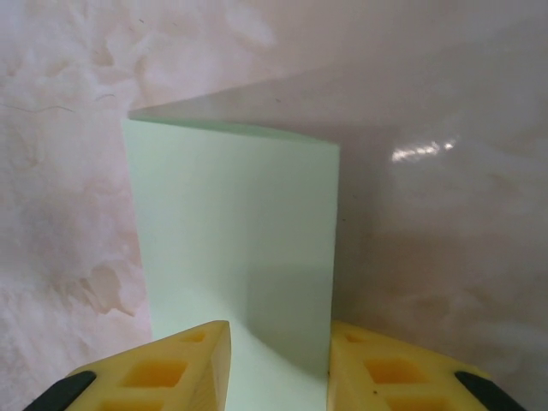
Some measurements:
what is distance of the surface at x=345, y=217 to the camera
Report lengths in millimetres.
89
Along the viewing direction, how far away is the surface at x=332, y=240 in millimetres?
86
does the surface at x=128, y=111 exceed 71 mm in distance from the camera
Yep.
